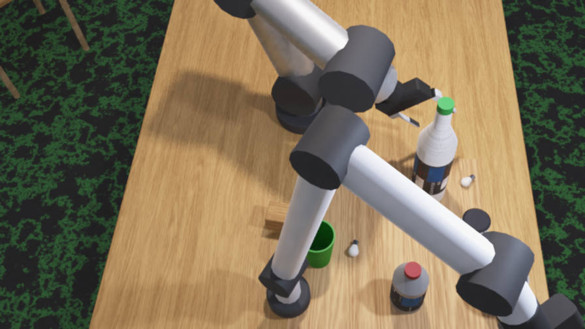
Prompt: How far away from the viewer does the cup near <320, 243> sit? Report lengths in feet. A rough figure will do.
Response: 4 feet

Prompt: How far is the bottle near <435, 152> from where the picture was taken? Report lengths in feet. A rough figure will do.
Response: 4 feet

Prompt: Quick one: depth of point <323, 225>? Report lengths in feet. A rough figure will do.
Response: 4 feet

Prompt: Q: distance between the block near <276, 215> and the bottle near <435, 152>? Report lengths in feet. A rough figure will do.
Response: 1 foot

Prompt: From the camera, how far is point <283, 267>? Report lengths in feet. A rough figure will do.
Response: 3 feet

